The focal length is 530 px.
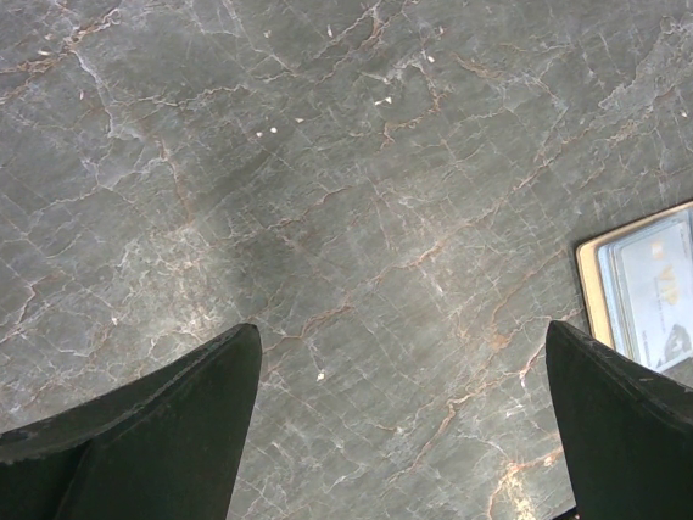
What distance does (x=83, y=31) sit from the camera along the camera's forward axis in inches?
9.83

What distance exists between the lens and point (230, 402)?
0.412ft

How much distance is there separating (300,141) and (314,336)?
0.337 feet

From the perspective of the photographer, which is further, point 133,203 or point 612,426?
point 133,203

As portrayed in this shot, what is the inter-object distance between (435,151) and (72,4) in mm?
180

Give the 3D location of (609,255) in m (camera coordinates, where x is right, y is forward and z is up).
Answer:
(0.157, 0.298, 0.003)

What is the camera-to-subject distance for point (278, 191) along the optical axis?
0.898ft

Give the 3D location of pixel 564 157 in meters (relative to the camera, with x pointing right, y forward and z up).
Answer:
(0.127, 0.295, 0.060)

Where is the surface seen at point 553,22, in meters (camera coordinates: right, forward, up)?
(0.115, 0.281, 0.132)

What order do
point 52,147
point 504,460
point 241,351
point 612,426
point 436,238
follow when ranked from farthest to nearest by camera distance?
point 504,460 → point 436,238 → point 52,147 → point 241,351 → point 612,426

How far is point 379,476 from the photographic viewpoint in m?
0.31

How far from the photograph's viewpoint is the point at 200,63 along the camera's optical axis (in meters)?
0.26

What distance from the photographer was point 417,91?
27.6 centimetres

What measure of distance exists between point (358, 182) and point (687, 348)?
0.24 metres

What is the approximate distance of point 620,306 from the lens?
305 millimetres

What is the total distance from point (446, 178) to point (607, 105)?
4.26 inches

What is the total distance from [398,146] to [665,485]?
22.7 cm

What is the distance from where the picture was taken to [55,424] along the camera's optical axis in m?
0.09

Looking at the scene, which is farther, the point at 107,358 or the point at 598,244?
the point at 598,244

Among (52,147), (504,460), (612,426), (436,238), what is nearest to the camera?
(612,426)

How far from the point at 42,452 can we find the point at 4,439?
1.8 cm

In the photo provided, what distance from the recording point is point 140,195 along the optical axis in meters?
0.26

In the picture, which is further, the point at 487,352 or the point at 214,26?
the point at 487,352
